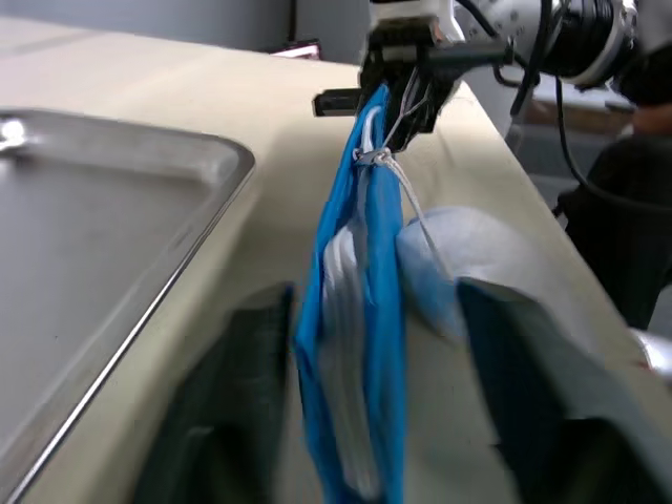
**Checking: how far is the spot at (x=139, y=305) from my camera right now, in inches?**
I'd say 7 in.

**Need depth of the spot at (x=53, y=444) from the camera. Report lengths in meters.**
Depth: 0.13 m.

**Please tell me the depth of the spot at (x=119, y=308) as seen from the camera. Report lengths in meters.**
0.18 m, roughly.

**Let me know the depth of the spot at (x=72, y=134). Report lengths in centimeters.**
I'd say 30 cm.

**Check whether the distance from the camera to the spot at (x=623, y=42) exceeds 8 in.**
yes

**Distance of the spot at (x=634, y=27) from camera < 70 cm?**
yes

